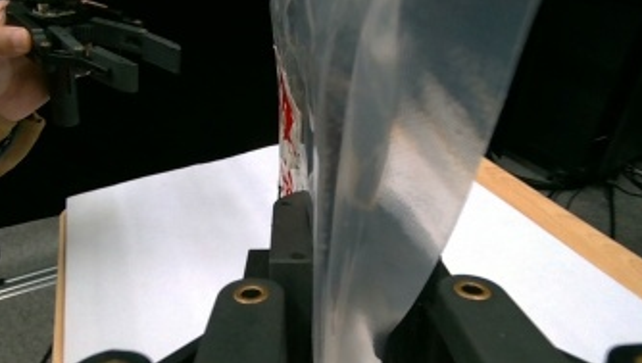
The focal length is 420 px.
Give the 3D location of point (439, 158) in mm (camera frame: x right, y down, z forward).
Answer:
(17, -3, 62)

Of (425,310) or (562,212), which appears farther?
(562,212)

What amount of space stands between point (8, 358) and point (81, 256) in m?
0.94

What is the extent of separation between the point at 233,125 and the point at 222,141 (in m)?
0.07

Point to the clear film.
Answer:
[383, 158]

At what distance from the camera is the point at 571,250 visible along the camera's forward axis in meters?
0.46

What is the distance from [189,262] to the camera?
1.458 ft

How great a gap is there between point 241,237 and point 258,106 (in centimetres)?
105.0

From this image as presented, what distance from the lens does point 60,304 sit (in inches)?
16.45

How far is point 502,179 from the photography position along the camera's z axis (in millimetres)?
586

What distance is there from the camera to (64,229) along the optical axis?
0.50 meters

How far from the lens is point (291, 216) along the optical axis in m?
0.10

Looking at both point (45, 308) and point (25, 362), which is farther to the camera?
point (45, 308)

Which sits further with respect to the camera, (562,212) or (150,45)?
(562,212)

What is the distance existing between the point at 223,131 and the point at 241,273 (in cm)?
109.1

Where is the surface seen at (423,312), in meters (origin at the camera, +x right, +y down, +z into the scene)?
(0.019, 0.024, 0.078)

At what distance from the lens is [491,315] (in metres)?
0.07

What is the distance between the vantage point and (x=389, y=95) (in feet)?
0.18
